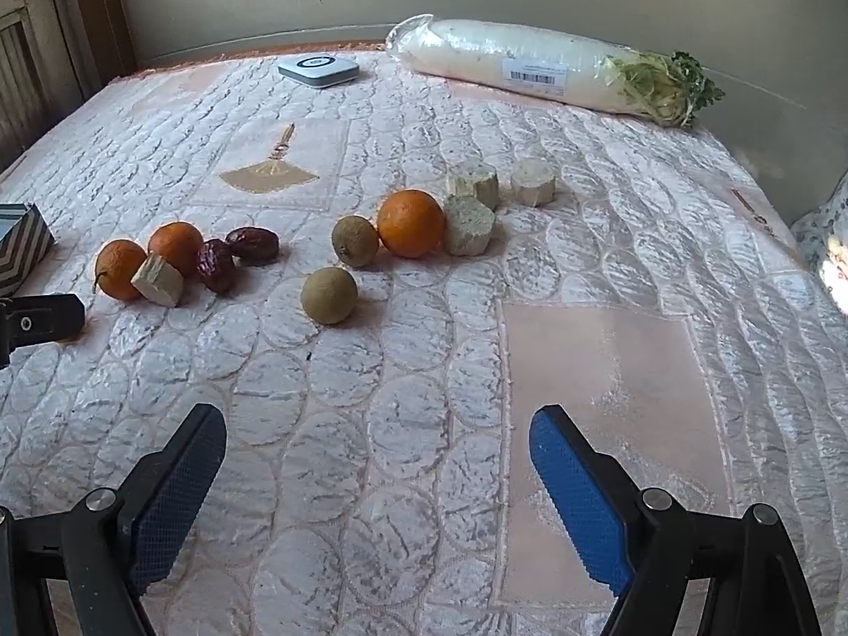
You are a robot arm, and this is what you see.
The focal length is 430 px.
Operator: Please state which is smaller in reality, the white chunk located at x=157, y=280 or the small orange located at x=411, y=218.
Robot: white chunk
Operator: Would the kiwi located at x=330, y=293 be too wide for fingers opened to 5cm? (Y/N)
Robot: N.
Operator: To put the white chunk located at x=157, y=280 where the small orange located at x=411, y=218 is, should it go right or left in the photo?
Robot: right
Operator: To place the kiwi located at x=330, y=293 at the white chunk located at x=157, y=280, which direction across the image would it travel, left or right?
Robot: left
